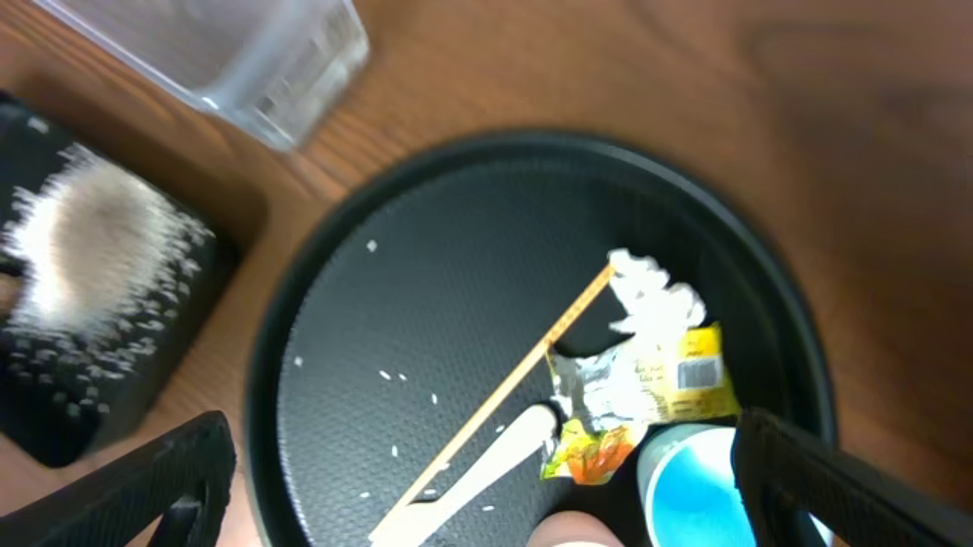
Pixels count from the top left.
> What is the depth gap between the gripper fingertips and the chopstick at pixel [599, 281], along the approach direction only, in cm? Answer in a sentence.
The approach depth from the fingertips to the chopstick at pixel [599, 281] is about 22.0 cm.
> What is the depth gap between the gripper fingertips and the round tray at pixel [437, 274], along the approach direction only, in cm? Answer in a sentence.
The approach depth from the fingertips to the round tray at pixel [437, 274] is about 23.5 cm.
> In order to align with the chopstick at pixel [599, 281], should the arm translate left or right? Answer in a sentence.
To grasp the chopstick at pixel [599, 281], the jaws have to slide right.
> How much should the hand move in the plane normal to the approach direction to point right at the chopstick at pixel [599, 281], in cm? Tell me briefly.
Go 7.6 cm to the right and 7.0 cm down.
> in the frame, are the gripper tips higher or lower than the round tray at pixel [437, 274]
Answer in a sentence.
In the frame, the gripper tips appear lower than the round tray at pixel [437, 274].
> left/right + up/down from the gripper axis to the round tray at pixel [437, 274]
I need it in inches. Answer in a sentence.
Move the gripper 1.3 in to the left and 2.8 in down.
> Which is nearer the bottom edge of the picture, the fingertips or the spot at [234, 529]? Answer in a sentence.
The spot at [234, 529] is closer to the bottom edge than the fingertips.
